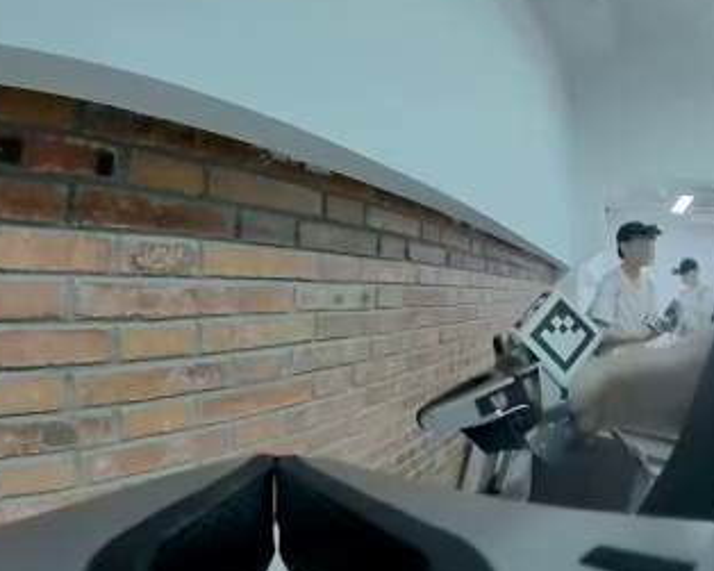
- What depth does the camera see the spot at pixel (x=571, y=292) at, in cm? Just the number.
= 277.3
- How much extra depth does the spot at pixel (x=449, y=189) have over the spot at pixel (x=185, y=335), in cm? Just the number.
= 29.3
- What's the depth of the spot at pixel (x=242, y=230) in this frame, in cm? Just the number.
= 50.8
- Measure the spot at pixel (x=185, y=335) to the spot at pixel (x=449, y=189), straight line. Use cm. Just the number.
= 59.5
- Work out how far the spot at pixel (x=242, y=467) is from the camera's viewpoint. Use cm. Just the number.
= 9.2
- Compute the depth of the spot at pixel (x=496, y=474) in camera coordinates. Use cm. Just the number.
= 204.2
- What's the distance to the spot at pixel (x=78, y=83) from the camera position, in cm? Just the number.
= 23.7
